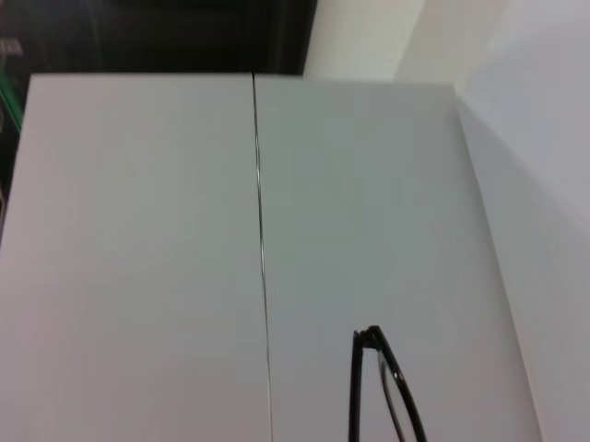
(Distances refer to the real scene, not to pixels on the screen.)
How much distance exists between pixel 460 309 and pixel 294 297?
0.252 m

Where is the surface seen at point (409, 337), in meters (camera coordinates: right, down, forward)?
(0.159, 0.169, 0.821)

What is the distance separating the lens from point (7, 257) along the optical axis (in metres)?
0.780

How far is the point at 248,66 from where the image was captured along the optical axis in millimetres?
2275

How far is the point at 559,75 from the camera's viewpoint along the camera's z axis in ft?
2.387

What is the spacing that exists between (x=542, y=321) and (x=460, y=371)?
13.5 cm

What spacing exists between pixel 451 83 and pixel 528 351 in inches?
19.07

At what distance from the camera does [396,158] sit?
0.913 meters

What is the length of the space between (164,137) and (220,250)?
7.92 inches

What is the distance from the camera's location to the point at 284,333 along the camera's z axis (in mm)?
792

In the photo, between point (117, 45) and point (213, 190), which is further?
point (117, 45)

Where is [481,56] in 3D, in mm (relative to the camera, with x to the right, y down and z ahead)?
(292, -269, 911)

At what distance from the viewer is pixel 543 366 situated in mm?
777

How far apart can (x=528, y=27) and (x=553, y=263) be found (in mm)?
332

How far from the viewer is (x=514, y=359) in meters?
0.826

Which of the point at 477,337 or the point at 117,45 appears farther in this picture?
the point at 117,45

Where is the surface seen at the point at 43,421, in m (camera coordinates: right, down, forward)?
(-0.323, 0.250, 0.707)

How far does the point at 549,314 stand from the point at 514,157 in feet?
0.755

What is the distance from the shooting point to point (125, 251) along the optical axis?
808 mm

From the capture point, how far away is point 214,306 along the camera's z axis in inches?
31.24

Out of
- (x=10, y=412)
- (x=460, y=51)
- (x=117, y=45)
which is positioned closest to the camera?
(x=10, y=412)

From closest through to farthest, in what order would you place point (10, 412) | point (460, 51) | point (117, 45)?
1. point (10, 412)
2. point (460, 51)
3. point (117, 45)

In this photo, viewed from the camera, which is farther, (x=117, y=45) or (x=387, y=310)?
(x=117, y=45)
